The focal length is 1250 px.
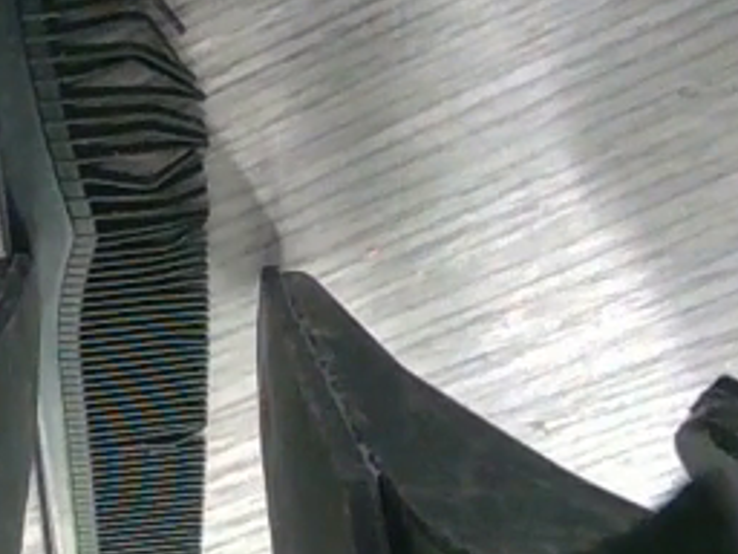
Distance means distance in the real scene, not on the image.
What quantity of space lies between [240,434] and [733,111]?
7.5 cm

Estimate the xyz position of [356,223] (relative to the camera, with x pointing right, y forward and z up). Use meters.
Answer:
(-0.002, 0.153, 0.007)

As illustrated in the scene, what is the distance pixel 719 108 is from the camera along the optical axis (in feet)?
0.490

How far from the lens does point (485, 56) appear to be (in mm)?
141

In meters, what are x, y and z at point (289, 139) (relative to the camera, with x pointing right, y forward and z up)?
(-0.009, 0.144, 0.016)

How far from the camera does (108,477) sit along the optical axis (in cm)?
17.1

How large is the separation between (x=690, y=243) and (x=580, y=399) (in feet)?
0.091

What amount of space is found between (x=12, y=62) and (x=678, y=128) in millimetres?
77

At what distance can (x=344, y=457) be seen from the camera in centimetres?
8.9

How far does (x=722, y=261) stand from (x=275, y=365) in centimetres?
6.8

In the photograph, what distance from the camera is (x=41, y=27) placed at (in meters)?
0.128

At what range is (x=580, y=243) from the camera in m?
0.159

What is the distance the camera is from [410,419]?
9.8 cm

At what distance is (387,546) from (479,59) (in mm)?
79

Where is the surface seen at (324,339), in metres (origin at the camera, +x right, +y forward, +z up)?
(-0.005, 0.116, -0.005)

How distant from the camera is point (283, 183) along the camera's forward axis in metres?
0.147

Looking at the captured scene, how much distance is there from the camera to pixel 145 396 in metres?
0.164
